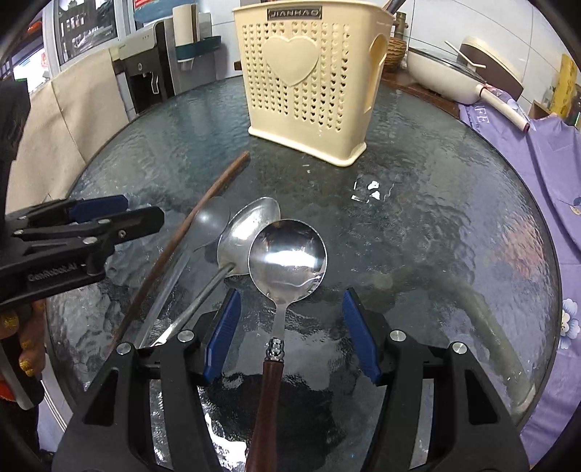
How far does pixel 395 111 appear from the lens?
12.85 inches

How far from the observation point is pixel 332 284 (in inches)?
5.41

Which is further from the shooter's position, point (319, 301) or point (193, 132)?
point (193, 132)

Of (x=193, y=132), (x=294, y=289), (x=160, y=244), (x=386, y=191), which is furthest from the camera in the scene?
(x=193, y=132)

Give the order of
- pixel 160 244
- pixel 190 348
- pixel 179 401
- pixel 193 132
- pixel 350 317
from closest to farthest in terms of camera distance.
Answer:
pixel 179 401 < pixel 190 348 < pixel 350 317 < pixel 160 244 < pixel 193 132

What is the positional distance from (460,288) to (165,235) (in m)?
0.237

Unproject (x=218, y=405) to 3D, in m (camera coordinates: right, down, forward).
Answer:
(-0.040, 0.093, 0.091)

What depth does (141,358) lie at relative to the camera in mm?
60

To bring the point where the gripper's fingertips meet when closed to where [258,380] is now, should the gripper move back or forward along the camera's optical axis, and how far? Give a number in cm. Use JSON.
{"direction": "back", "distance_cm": 2.7}

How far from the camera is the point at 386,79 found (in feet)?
1.636

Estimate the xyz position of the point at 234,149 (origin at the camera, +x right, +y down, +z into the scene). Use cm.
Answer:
(-6.2, -9.4, 23.1)

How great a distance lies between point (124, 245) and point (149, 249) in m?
0.032

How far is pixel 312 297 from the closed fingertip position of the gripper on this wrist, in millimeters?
13

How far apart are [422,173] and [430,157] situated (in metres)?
0.051

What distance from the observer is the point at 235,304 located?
3.91 inches

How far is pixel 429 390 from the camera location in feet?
0.297

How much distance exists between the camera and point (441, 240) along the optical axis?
158 mm

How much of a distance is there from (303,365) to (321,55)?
8.48 inches

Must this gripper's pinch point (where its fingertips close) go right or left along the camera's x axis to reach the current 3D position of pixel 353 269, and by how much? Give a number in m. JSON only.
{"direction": "right", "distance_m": 0.041}

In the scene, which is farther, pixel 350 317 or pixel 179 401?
pixel 350 317

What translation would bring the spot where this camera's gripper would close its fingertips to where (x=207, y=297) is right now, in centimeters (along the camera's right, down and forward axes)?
(-5.3, 0.3, 0.2)

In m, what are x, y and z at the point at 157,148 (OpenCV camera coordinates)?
(-0.178, -0.115, 0.246)

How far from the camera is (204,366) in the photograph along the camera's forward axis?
2.37 inches

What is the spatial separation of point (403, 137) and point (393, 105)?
0.490 feet

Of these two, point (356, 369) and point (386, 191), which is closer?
point (356, 369)

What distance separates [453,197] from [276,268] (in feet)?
0.667

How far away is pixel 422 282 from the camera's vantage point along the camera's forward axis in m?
0.136
